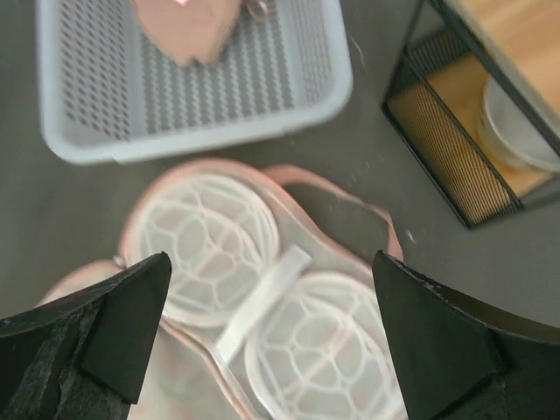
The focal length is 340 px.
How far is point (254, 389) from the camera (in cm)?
32.8
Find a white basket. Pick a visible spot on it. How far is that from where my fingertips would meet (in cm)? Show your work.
Where the fingertips would meet: at (271, 259), depth: about 14.9 cm
White basket: at (119, 102), depth: about 37.4 cm
Ahead = object depth - fingertip depth = 37.4 - 14.9 = 22.5 cm
Right of the fingertips: about -17.3 cm
Down from the fingertips: about -14.1 cm
Distance = sqrt(ahead^2 + right^2 + down^2) = sqrt(22.5^2 + (-17.3)^2 + (-14.1)^2) = 31.7 cm
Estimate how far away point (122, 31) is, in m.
0.403
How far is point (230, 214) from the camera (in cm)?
35.2
